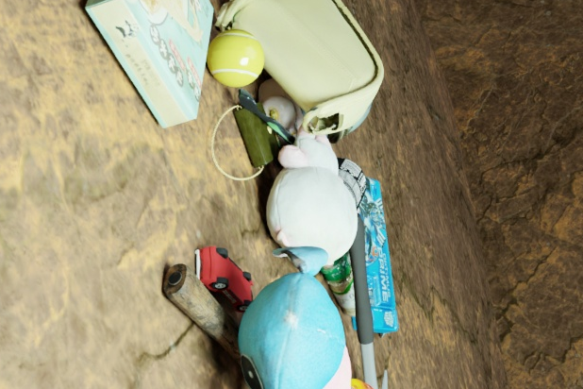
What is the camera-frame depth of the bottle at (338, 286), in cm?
121.1
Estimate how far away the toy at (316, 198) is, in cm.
105.4
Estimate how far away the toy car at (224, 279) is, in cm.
84.4
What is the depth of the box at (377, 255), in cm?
136.7
